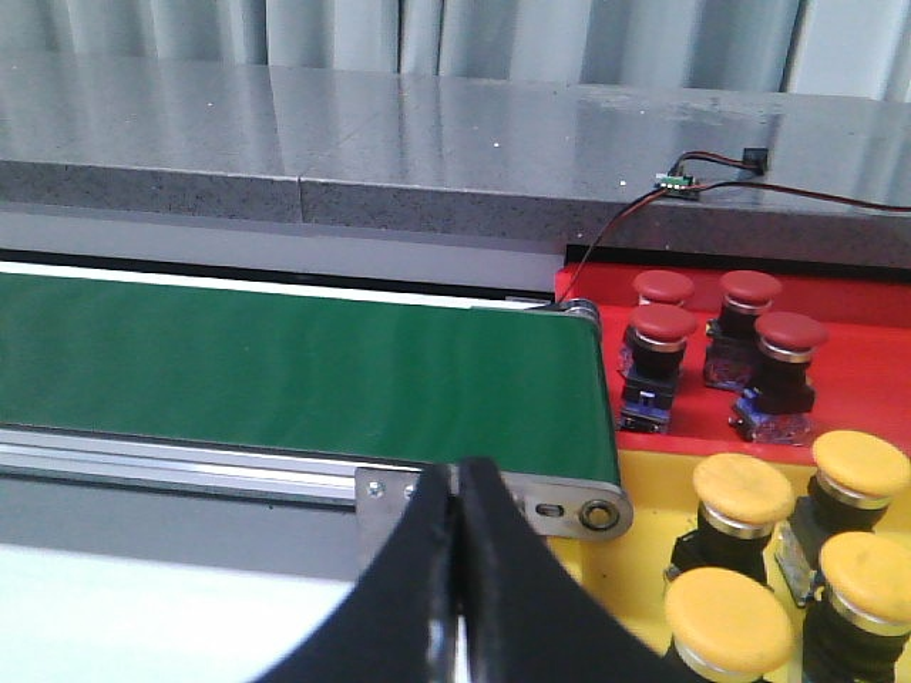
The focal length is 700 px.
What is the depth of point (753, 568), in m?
0.283
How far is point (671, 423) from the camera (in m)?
0.437
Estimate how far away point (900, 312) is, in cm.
55.8
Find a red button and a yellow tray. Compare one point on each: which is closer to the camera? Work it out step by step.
Red button: pixel (659, 320), depth ~ 39.9 cm
Yellow tray: pixel (618, 569), depth ~ 33.5 cm
Compare the depths: 33.5 < 39.9
Answer: yellow tray
